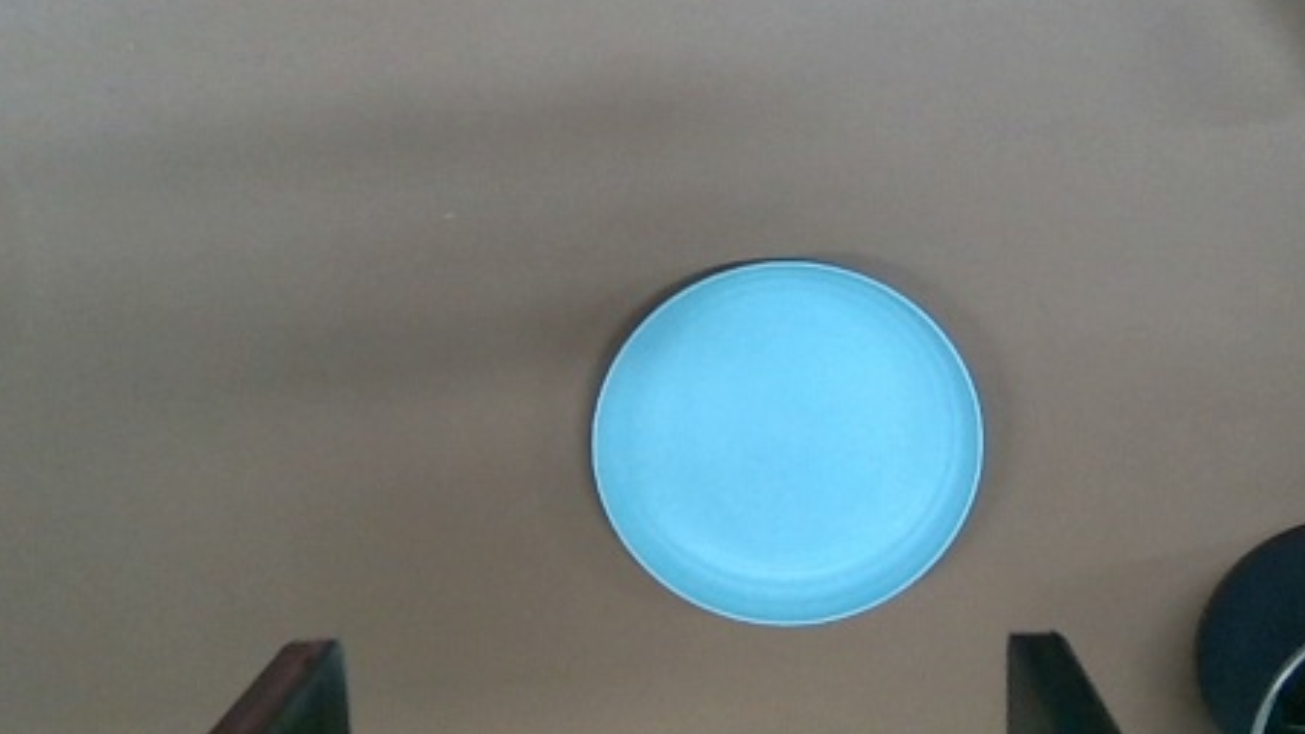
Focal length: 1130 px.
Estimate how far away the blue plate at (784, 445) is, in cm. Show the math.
Physical span ~ 20.2 cm
Opposite edges: (590, 443), (984, 443)
Apparent span = 984 - 590 = 394 px
Depth = focal length * physical span / apparent span = 1130 * 20.2 / 394 = 57.9 cm
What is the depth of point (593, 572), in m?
0.611
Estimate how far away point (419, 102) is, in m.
0.552
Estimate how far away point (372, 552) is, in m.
0.608
